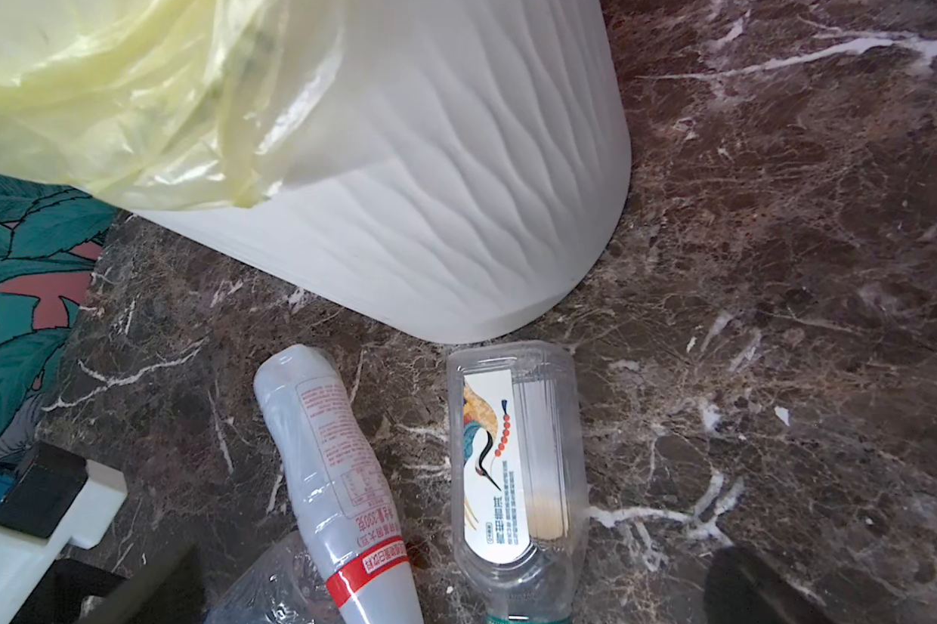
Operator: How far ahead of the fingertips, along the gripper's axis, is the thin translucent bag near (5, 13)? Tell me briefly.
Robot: 2.1 inches ahead.
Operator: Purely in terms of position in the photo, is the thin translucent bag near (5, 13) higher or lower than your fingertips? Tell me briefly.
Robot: The thin translucent bag near (5, 13) is higher in the photo.
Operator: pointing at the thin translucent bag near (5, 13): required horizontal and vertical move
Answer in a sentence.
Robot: Shift 3.7 inches to the left and 3.4 inches up.
